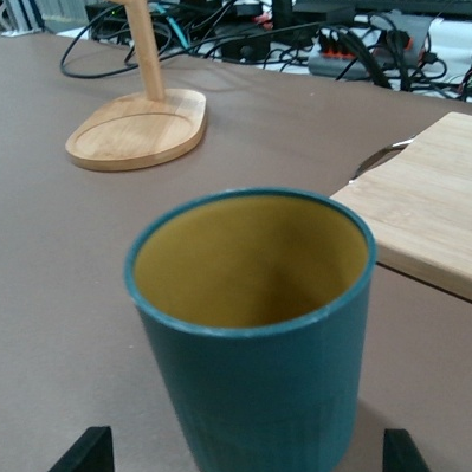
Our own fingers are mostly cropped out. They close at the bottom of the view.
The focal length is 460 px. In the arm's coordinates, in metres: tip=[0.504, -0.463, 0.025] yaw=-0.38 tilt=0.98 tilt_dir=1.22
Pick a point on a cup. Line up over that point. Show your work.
Cup: at (249, 348)
Going straight down, the gripper lands at: (248, 455)
Error right in the image: about 0.006 m
Error up in the image: about -0.004 m
Image right, in the arm's axes = (cos(yaw), sin(yaw)) = (cos(-0.38), sin(-0.38)) = (0.929, -0.371)
Image up, in the arm's axes = (-sin(yaw), cos(yaw)) = (0.371, 0.929)
Move = error right * image right + error up * image up = 0.006 * (0.929, -0.371) + (-0.004) * (0.371, 0.929) = (0.004, -0.006) m
Goal = tip + move = (0.504, -0.463) + (0.004, -0.006) = (0.508, -0.469) m
Distance to move = sqrt(0.004^2 + (-0.006)^2) = 0.007 m
Already lined up (within 0.02 m)? 0.007 < 0.02, so yes
